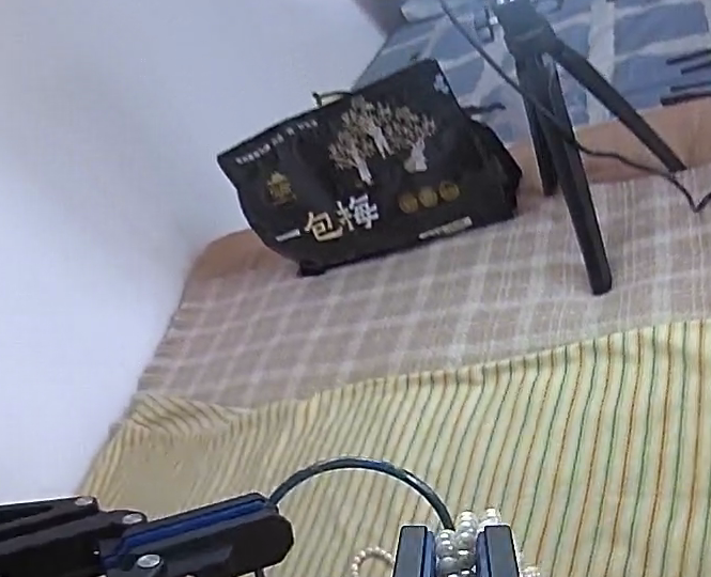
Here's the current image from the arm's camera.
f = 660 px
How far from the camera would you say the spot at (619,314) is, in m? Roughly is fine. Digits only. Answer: 0.38
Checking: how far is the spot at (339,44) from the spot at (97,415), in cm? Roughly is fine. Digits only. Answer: 75
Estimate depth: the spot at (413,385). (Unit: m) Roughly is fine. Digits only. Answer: 0.44
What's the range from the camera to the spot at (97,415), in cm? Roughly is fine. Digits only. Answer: 64
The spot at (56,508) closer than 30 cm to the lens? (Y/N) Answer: Y
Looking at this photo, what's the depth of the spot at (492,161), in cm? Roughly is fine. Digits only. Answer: 51
